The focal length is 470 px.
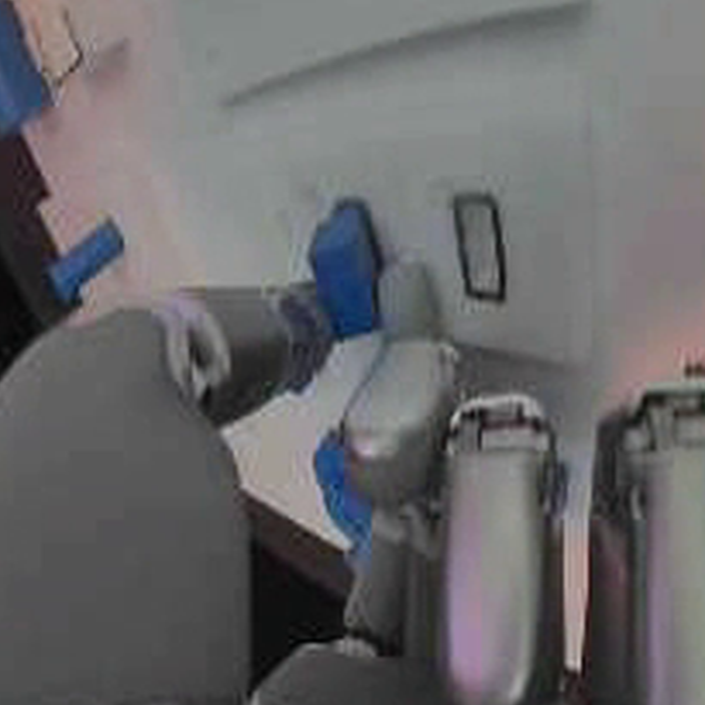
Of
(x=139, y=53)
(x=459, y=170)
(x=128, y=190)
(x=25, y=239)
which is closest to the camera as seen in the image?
(x=459, y=170)

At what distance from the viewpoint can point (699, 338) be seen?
0.091m

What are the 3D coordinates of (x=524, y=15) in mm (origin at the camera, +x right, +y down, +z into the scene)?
(35, -54, 82)

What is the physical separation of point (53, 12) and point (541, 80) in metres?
0.170

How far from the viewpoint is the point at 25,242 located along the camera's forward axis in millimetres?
392

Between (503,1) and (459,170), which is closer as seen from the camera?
(503,1)

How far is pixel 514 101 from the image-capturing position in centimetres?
9.1

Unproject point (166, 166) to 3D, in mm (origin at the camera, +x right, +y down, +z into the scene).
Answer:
(-75, -61, 175)

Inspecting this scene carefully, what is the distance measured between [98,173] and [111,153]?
0.078ft

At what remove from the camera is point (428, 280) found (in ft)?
0.400

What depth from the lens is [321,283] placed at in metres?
0.120

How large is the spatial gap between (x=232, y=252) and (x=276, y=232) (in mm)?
31

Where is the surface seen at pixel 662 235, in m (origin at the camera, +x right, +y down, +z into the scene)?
(0.066, -0.021, 0.087)

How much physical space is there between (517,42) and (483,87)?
0.011m

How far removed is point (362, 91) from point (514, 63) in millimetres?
40

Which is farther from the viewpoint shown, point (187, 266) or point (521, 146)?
point (187, 266)

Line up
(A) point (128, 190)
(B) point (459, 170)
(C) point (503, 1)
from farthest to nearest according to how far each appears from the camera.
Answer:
1. (A) point (128, 190)
2. (B) point (459, 170)
3. (C) point (503, 1)

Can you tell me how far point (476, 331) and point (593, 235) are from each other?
1.50 inches

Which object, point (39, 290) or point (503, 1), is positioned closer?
point (503, 1)

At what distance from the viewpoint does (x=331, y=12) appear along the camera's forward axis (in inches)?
3.82

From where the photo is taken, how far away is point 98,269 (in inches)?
8.07

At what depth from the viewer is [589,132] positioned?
0.088 metres

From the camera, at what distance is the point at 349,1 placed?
0.094 m
